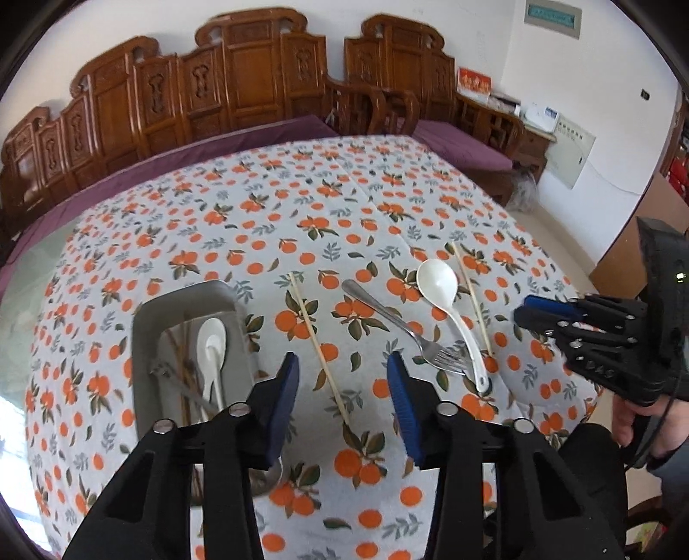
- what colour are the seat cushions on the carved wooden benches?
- The bench cushions are purple.
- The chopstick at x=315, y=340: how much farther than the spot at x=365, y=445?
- With the spot at x=365, y=445 set to zero depth, the chopstick at x=315, y=340 sits at 0.06 m.
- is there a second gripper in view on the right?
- Yes, held by a hand
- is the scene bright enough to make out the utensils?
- Yes, bright and clear
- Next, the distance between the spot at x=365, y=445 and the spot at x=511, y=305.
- Between the spot at x=365, y=445 and the spot at x=511, y=305, the distance is 0.28 m.
